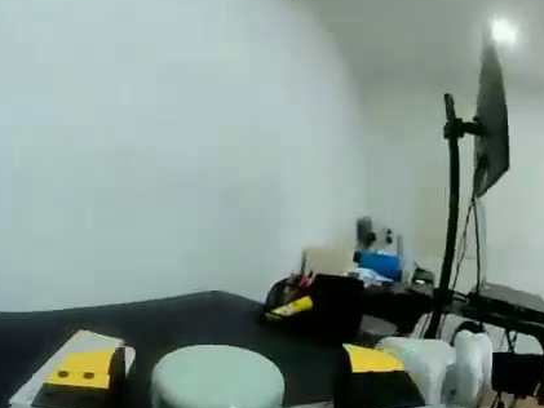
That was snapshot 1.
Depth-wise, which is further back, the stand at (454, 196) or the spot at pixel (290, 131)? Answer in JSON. {"estimate": "spot at pixel (290, 131)"}
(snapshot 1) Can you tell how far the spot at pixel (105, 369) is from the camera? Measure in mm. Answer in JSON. {"estimate_mm": 66}
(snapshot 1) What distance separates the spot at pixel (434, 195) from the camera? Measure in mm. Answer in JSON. {"estimate_mm": 2005}
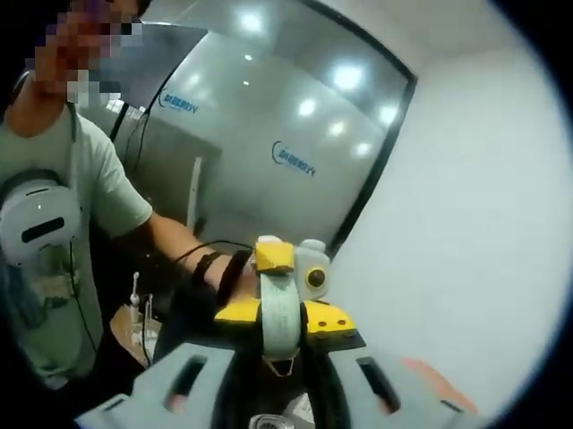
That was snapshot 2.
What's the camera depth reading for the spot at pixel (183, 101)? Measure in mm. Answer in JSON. {"estimate_mm": 672}
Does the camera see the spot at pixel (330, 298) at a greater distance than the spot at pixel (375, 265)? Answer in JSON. {"estimate": true}
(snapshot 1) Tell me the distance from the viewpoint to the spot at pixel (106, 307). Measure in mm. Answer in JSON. {"estimate_mm": 517}
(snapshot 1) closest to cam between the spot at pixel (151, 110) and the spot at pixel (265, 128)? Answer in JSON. {"estimate": "spot at pixel (151, 110)"}
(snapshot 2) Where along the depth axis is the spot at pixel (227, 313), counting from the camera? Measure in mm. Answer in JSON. {"estimate_mm": 87}
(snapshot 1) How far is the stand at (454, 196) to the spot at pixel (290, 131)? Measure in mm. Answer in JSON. {"estimate_mm": 754}
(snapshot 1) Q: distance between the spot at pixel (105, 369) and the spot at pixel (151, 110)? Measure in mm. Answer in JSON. {"estimate_mm": 693}
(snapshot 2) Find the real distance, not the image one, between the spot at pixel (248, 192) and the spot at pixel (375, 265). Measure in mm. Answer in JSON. {"estimate_mm": 658}
